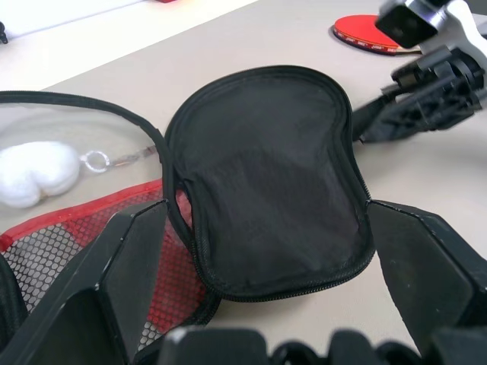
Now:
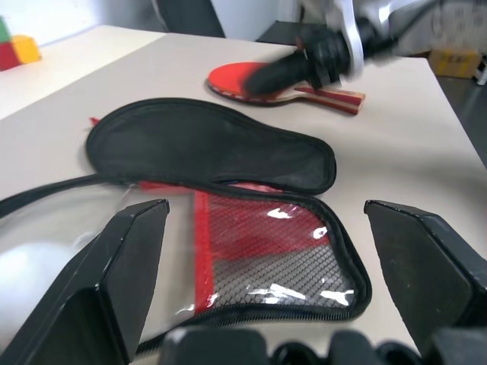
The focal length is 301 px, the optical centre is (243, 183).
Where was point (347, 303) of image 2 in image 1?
hidden
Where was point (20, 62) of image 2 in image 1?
out of view
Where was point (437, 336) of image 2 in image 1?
on the gripper
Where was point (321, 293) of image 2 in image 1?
hidden
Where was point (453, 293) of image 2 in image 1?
on the gripper
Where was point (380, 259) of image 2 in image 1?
on the gripper
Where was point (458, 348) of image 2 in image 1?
on the gripper
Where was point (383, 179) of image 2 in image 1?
out of view
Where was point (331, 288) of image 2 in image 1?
hidden
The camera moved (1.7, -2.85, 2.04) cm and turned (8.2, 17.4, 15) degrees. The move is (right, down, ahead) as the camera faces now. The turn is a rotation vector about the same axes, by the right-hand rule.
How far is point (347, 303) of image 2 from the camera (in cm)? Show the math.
In image 1: hidden, so can't triangulate
Depth ≈ 17.4 cm
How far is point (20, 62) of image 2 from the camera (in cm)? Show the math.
In image 1: out of view, so can't triangulate
Depth ≈ 59.3 cm
